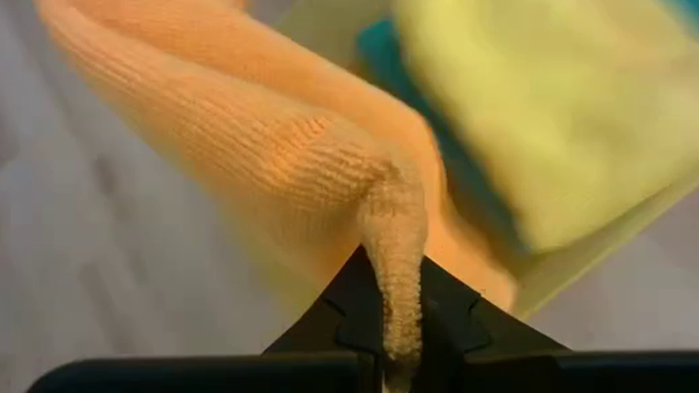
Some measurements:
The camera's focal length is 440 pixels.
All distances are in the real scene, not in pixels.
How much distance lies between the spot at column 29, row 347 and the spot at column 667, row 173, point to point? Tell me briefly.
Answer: Just about 0.426 metres.
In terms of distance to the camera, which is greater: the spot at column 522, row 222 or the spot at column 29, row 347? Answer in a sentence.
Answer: My answer is the spot at column 29, row 347.
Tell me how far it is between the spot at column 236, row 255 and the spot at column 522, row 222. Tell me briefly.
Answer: Best guess: 0.184 metres.
